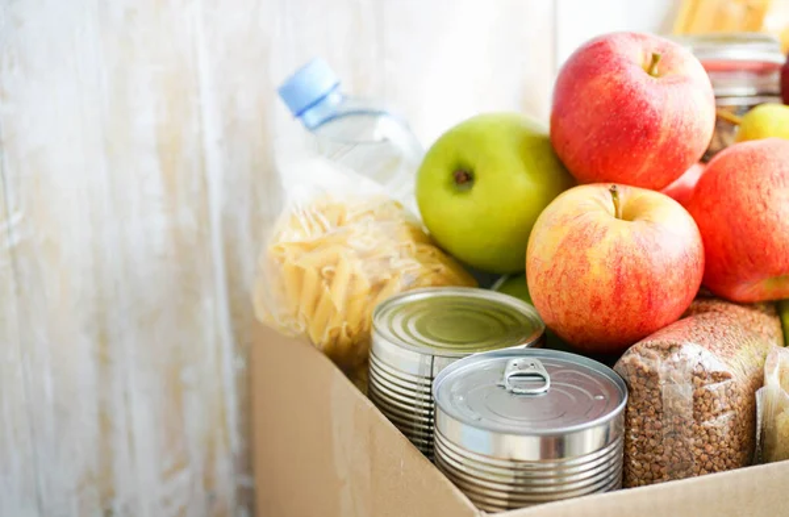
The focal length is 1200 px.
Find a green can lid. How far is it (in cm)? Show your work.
Pixel: (456, 321)
Edges: (372, 320), (543, 324)
Span in the image = sqrt((543 - 372)**2 + (324 - 320)**2) = 171 px
Real span ~ 8.2 cm
Distance from the camera = focal length * real span / span in the image = 1200 * 8.2 / 171 = 57.5 cm
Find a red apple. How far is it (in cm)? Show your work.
Pixel: (613, 265)
Edges: (531, 294), (700, 234)
Span in the image = sqrt((700 - 531)**2 + (294 - 234)**2) = 179 px
Real span ~ 7.9 cm
Distance from the camera = focal length * real span / span in the image = 1200 * 7.9 / 179 = 53.0 cm
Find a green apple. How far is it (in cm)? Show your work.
Pixel: (489, 188)
Edges: (460, 259), (520, 115)
Span in the image = sqrt((520 - 460)**2 + (259 - 115)**2) = 156 px
Real span ~ 8.1 cm
Distance from the camera = focal length * real span / span in the image = 1200 * 8.1 / 156 = 62.3 cm
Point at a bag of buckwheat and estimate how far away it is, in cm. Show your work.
Pixel: (696, 392)
Edges: (639, 486), (744, 305)
Span in the image = sqrt((744 - 639)**2 + (486 - 305)**2) = 209 px
Real span ~ 8.8 cm
Distance from the camera = focal length * real span / span in the image = 1200 * 8.8 / 209 = 50.5 cm
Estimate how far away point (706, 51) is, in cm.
69.0
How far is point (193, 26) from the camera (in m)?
0.698
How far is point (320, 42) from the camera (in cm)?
73.4
